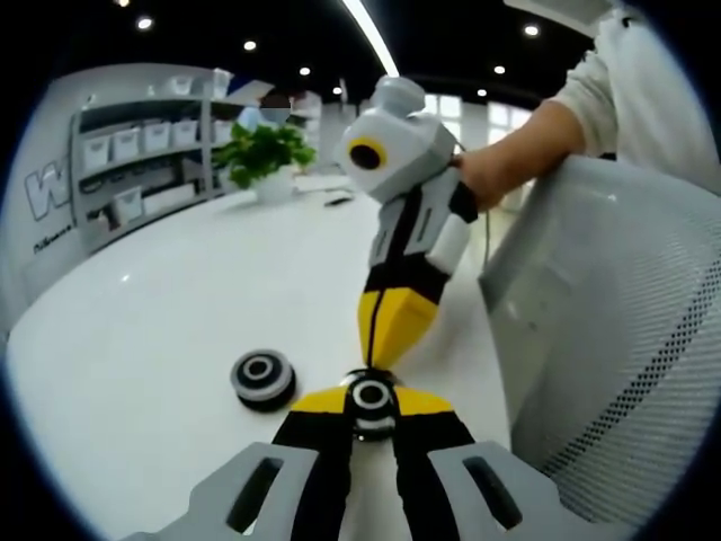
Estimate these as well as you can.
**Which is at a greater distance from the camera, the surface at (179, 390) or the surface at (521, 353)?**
surface at (521, 353)

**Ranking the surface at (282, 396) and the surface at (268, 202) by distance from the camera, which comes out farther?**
surface at (268, 202)

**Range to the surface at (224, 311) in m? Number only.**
0.216

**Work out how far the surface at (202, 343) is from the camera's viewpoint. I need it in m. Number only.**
0.172

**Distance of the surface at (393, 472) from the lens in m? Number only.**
0.093

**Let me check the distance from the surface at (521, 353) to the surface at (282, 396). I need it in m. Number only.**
0.208

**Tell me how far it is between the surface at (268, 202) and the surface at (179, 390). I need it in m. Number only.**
0.745

